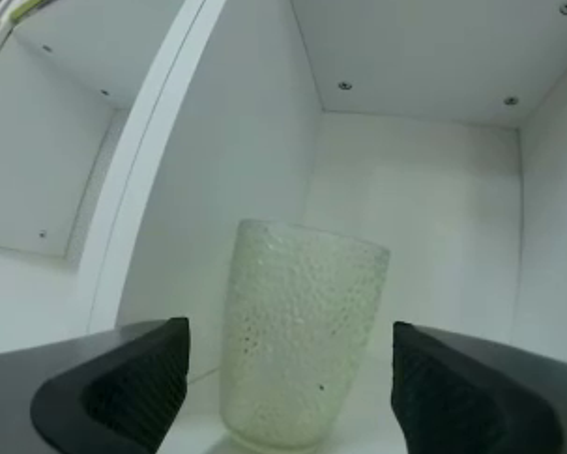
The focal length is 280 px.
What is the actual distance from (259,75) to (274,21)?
1.89 inches

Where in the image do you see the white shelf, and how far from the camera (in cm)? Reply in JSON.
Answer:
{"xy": [435, 53], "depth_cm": 20.1}

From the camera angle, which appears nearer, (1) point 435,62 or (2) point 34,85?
(1) point 435,62

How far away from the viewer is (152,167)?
4.14 inches

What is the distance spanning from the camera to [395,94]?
0.898 feet

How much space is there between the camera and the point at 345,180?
0.323m

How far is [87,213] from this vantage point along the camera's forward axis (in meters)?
0.445

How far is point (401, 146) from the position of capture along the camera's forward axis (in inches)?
12.16

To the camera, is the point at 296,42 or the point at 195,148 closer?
the point at 195,148

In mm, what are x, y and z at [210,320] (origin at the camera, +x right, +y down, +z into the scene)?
(-41, 54, 159)

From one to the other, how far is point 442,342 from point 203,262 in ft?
0.372

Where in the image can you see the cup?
(300, 333)

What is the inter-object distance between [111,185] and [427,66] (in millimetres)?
272

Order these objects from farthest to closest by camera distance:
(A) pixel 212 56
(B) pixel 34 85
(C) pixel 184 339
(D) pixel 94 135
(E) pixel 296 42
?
(D) pixel 94 135 > (B) pixel 34 85 > (E) pixel 296 42 > (A) pixel 212 56 > (C) pixel 184 339

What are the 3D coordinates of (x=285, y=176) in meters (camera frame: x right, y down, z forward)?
(0.002, -0.043, 0.240)

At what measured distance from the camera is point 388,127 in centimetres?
31.5

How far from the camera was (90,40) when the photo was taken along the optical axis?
0.269m

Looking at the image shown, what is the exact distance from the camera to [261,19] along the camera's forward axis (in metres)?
0.149

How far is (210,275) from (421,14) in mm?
238
